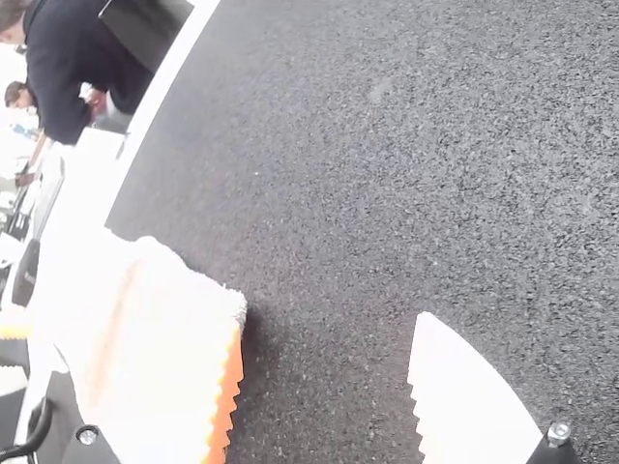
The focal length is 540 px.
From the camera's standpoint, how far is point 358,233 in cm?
23.1

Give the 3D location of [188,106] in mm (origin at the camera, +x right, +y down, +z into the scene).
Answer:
(-125, -132, 496)

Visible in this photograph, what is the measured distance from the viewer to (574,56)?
0.550 ft

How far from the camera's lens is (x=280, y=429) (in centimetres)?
22.1

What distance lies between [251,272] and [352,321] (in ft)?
0.293

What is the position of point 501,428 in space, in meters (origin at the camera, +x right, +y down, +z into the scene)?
(0.036, 0.036, 0.092)

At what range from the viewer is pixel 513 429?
0.297 feet

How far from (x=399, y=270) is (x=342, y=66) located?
0.476ft

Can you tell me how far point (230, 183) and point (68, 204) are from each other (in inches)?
31.94

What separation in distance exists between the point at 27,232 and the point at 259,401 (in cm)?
175.9

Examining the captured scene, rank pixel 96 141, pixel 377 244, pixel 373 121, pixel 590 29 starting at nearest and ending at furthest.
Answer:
pixel 590 29, pixel 377 244, pixel 373 121, pixel 96 141

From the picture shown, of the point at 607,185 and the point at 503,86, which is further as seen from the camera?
the point at 503,86

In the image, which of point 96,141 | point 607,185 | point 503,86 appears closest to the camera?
point 607,185

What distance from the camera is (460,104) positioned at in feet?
0.684

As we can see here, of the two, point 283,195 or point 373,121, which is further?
point 283,195

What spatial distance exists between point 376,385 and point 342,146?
0.410 ft

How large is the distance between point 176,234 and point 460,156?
0.252m

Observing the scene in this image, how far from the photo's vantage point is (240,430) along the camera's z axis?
0.243 meters

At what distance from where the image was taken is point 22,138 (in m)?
3.376

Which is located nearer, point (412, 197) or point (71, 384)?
point (412, 197)

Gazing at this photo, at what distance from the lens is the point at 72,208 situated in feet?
3.068

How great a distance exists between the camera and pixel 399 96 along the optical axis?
24.3 cm

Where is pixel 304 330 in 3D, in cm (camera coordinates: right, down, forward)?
(-0.5, 3.9, 23.4)
